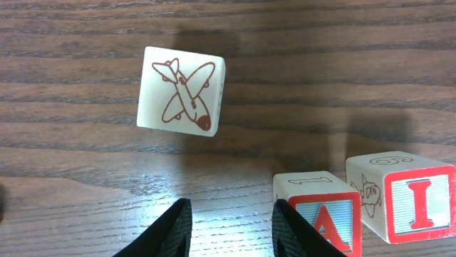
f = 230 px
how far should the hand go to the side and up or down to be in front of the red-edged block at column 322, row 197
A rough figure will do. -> 0.04 m right and 0.01 m up in the tool frame.
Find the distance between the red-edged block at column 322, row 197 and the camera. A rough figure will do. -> The depth is 0.09 m.
